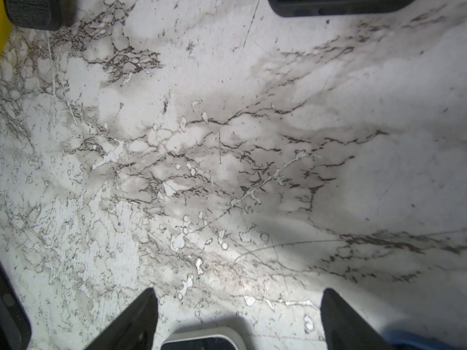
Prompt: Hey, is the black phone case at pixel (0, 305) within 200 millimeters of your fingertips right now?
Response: no

